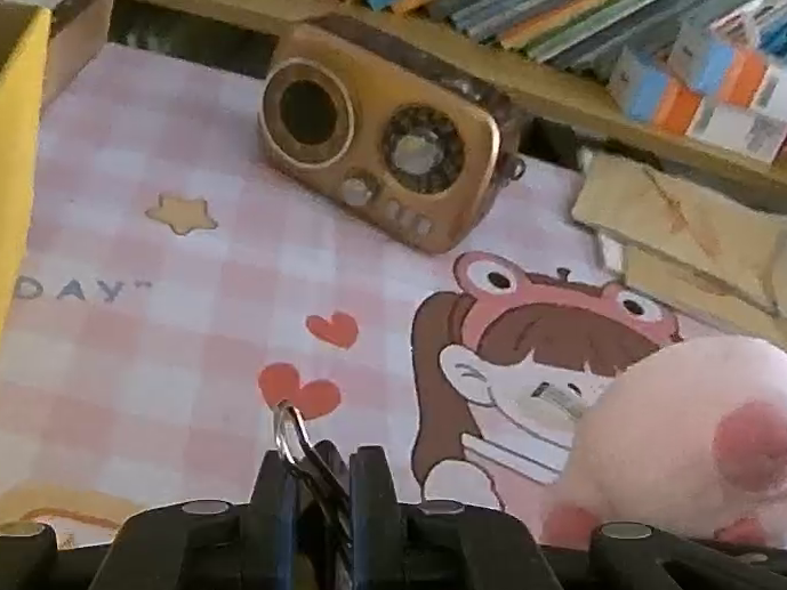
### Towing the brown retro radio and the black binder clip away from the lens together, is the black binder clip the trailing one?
yes

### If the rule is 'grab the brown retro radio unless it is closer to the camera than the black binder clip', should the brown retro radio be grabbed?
yes

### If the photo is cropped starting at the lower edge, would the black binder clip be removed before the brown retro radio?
yes

